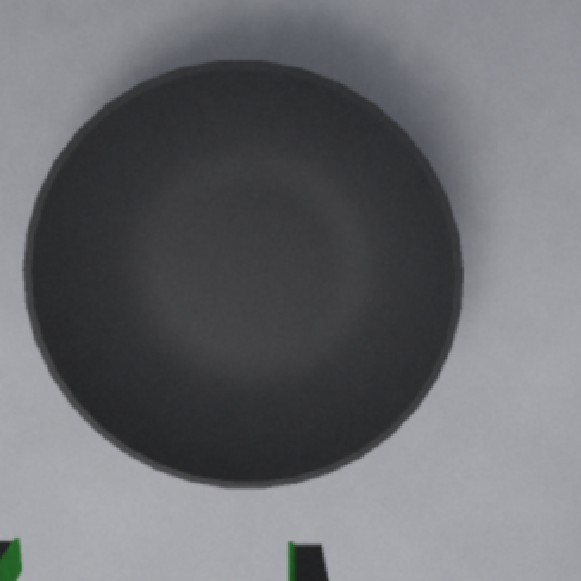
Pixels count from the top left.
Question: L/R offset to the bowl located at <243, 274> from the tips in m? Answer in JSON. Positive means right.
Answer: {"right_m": 0.008}

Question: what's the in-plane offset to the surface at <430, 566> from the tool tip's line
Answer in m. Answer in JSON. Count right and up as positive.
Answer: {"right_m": 0.088, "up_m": -0.114}

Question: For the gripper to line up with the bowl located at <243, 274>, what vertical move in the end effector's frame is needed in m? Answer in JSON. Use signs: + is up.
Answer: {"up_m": 0.017}

